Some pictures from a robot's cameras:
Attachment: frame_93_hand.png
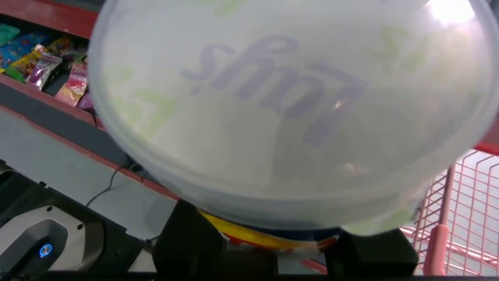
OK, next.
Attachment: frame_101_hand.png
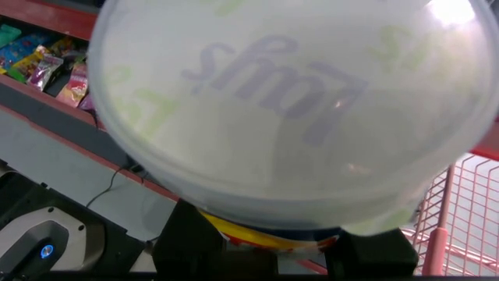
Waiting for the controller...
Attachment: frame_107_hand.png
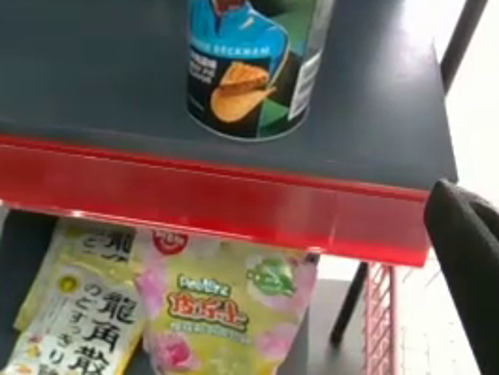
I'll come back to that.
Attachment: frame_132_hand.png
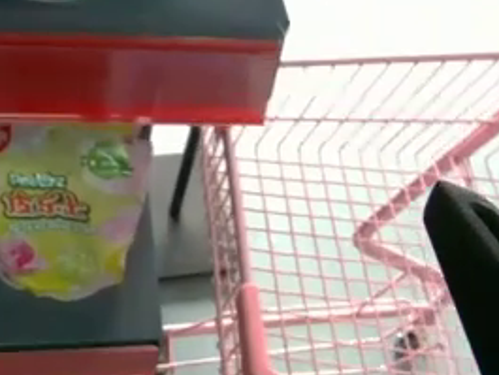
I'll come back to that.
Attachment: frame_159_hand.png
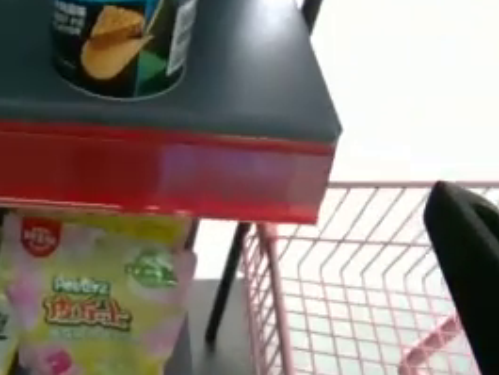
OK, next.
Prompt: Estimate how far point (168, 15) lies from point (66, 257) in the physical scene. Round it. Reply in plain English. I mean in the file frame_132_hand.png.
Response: A string stretched from point (66, 257) to point (168, 15) would measure 14 in.

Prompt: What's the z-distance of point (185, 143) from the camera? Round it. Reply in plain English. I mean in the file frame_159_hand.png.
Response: The camera is separated from point (185, 143) by 11 in.

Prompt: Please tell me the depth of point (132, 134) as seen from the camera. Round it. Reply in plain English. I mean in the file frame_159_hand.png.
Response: The scene depth at point (132, 134) is 11 in.

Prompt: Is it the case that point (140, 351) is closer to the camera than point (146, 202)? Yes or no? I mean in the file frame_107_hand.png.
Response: No

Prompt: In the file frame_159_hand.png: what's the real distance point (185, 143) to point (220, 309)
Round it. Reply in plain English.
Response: A string stretched from point (185, 143) to point (220, 309) would measure 38 in.

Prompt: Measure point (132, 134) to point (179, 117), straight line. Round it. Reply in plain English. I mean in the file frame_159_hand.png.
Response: The estimated distance from point (179, 117) to point (132, 134) is 1 in.

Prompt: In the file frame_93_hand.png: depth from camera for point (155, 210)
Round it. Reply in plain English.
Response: The distance between the lens and point (155, 210) is 46 in.

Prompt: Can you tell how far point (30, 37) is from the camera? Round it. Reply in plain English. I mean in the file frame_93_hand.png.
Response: The depth of point (30, 37) is 40 in.

